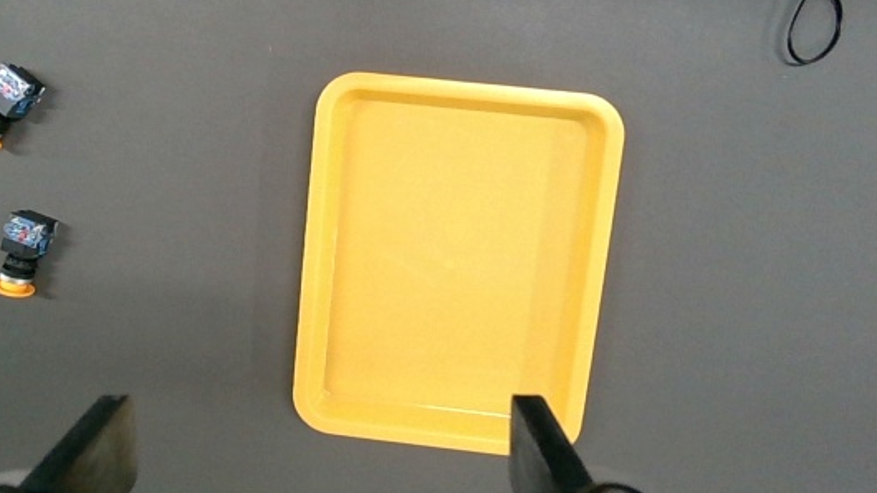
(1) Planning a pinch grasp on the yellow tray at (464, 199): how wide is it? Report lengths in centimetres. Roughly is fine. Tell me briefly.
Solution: For the yellow tray at (464, 199), the width is 26 cm.
